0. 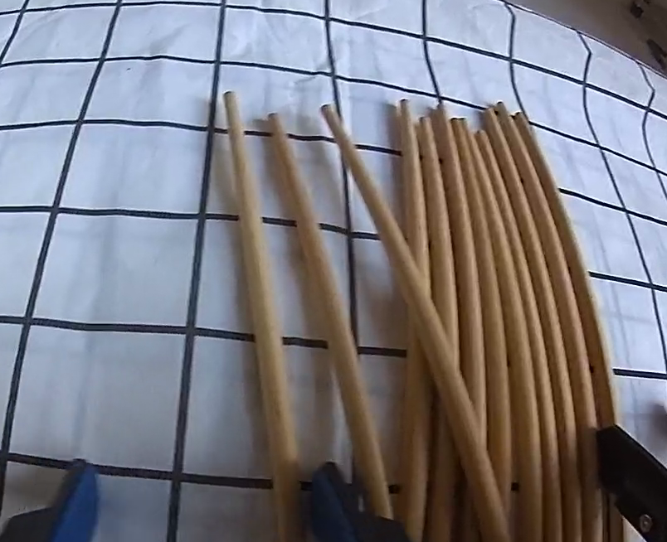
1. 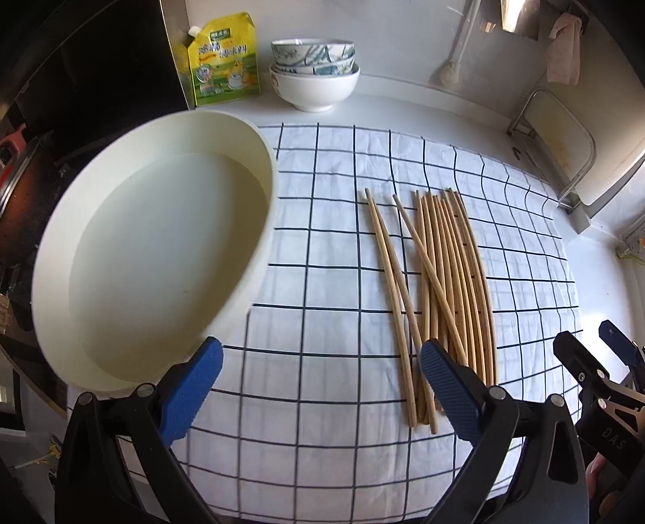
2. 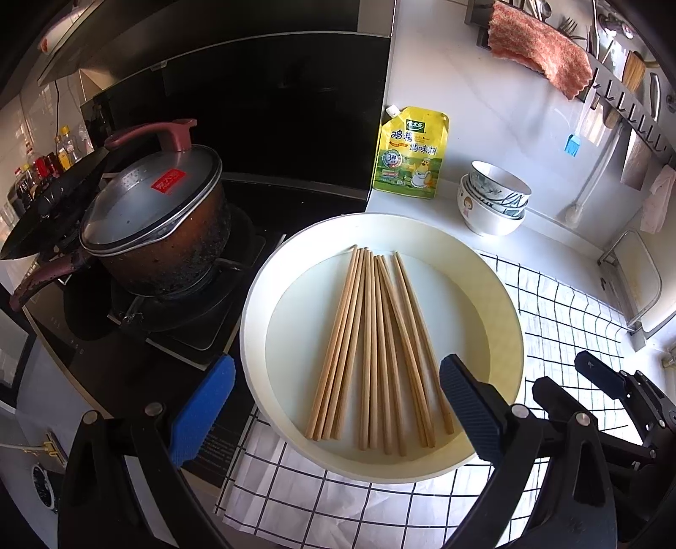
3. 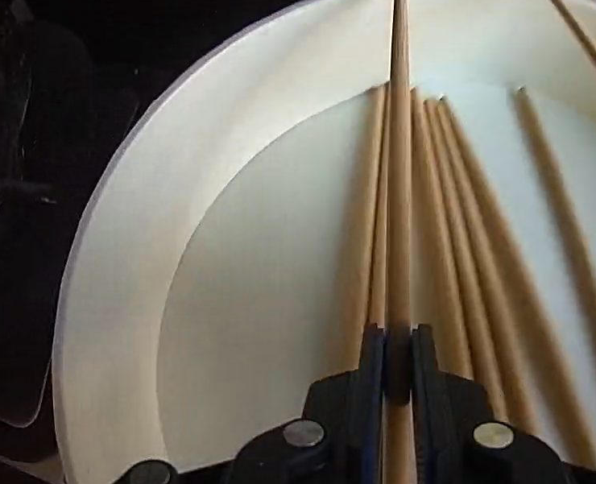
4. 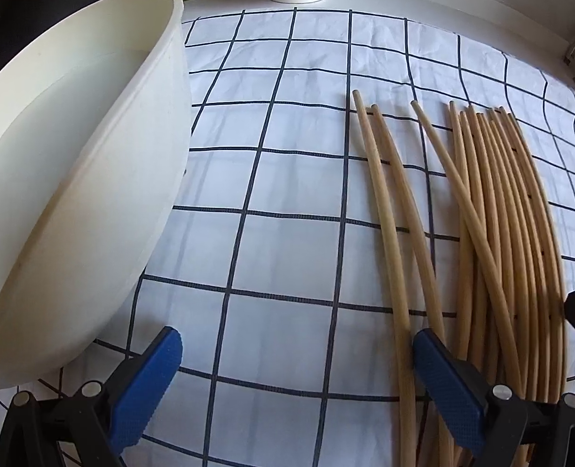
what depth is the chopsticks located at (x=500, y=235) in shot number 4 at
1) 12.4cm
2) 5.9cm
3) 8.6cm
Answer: 1
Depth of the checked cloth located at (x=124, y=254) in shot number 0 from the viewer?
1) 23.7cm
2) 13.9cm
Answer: 2
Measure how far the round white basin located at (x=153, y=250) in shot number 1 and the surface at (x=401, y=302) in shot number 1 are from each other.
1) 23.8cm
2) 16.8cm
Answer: 1
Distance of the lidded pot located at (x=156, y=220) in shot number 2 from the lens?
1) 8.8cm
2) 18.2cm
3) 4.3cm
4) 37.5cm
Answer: 2
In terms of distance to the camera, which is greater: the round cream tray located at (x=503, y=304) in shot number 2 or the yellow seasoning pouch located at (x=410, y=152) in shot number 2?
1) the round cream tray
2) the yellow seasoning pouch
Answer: 2
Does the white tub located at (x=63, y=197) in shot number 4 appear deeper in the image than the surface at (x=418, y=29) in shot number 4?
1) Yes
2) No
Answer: 2
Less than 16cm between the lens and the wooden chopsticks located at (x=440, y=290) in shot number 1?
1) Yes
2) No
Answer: 2
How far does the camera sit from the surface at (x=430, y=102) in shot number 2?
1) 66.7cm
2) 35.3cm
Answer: 2
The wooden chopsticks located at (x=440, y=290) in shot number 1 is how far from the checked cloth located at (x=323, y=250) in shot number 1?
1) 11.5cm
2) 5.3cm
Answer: 1
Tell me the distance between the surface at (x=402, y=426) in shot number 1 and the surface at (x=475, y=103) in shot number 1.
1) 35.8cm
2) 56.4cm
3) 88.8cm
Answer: 2
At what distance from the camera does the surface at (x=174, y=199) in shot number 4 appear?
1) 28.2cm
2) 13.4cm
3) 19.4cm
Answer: 2
